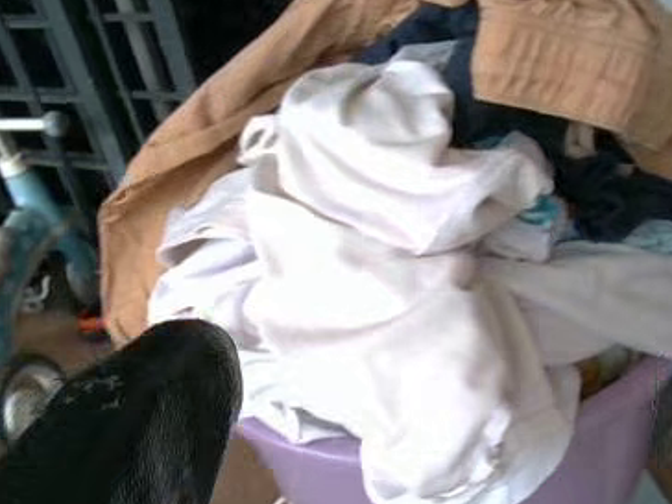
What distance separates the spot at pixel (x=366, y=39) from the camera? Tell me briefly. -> From the viewpoint of this photo, the spot at pixel (x=366, y=39) is 19.0 in away.
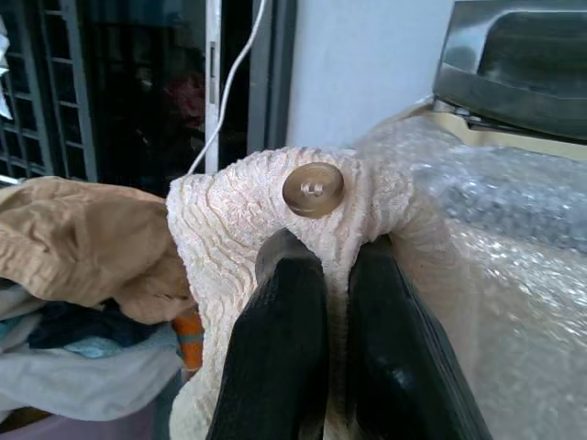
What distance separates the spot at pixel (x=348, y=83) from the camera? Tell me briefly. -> From the viewpoint of this photo, the spot at pixel (x=348, y=83) is 33.5 in away.
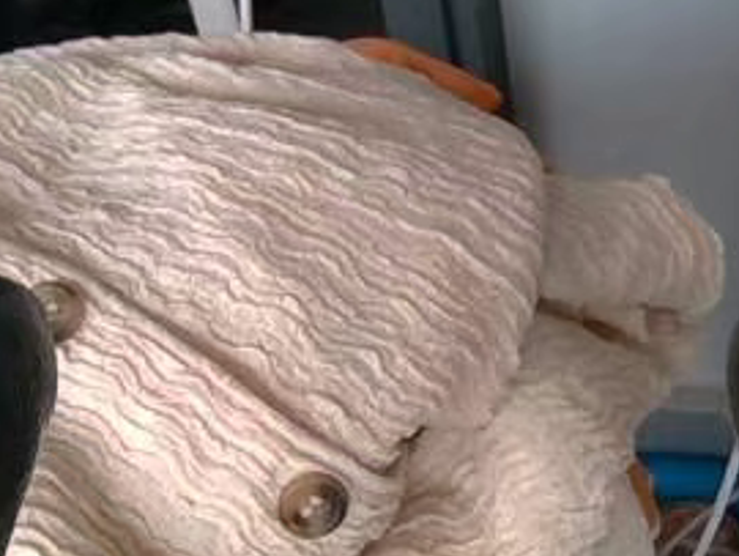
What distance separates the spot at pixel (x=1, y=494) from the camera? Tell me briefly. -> From the viewpoint of this photo, the spot at pixel (x=1, y=494) is 3.6 in away.
